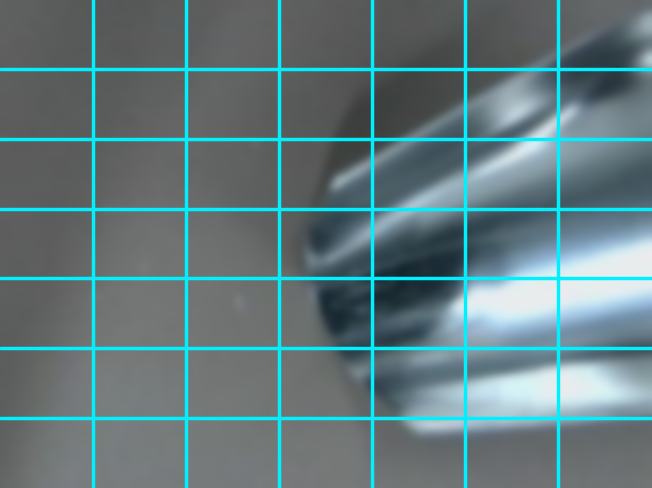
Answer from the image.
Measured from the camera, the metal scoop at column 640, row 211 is 299 millimetres away.
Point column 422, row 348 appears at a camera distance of 307 millimetres.
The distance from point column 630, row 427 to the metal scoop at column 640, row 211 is 63 millimetres.
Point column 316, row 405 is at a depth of 315 millimetres.
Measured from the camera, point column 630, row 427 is 326 millimetres away.
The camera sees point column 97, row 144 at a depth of 299 millimetres.
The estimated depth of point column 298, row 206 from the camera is 308 millimetres.
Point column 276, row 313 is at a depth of 311 millimetres.
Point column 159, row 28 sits 298 millimetres from the camera.
